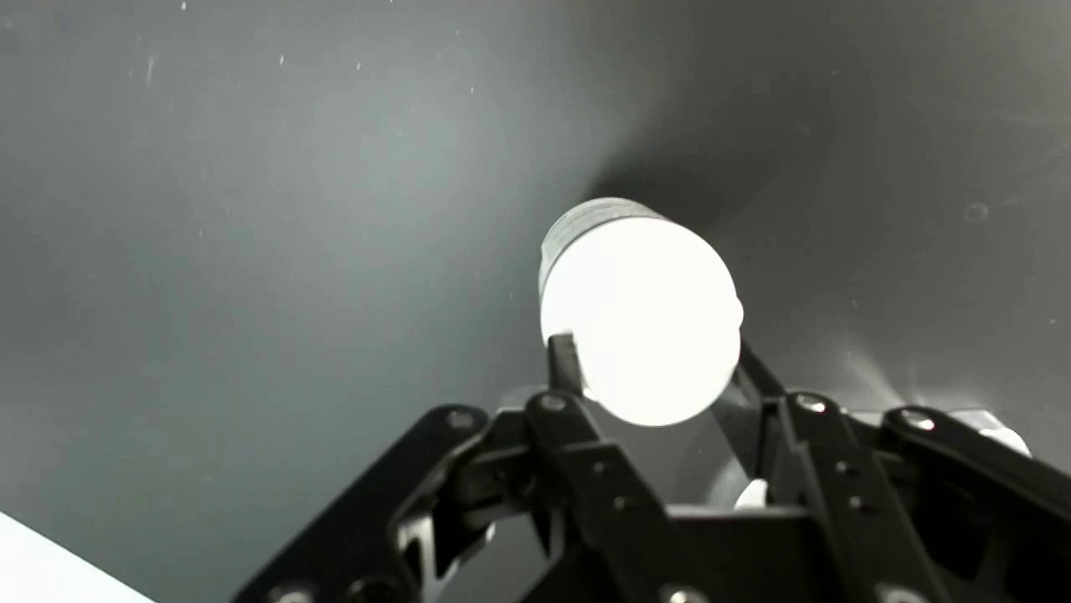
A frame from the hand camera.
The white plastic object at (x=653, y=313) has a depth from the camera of 0.167 m.
